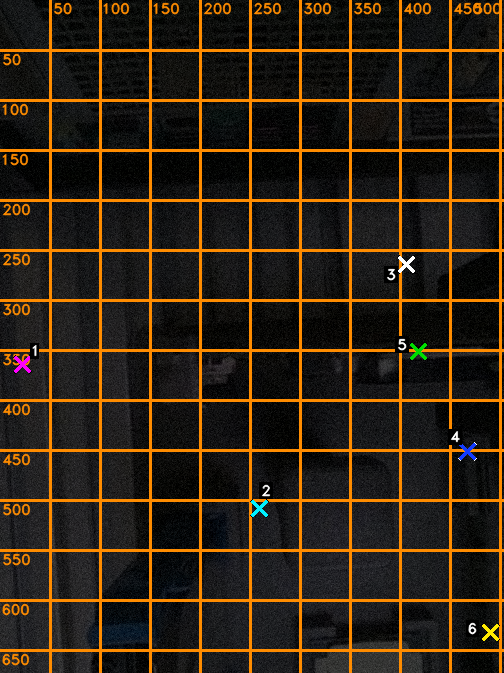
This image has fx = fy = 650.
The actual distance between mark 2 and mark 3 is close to 0.137 meters.
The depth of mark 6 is 0.283 meters.
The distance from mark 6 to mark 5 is 0.148 meters.
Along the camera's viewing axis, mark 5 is 0.233 meters out.
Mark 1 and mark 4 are 0.211 meters apart.
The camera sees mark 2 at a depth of 0.300 meters.
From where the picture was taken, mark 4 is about 0.280 meters away.
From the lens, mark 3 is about 0.317 meters away.
